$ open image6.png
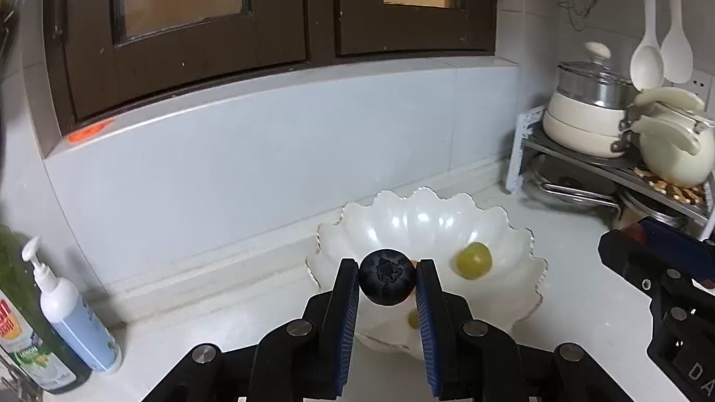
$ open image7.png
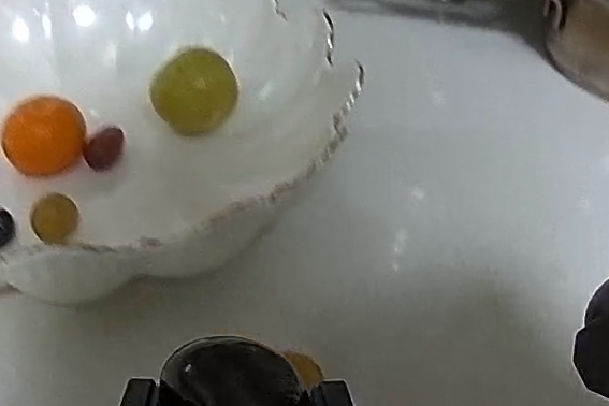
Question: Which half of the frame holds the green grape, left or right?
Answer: left

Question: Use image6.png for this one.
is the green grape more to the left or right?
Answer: right

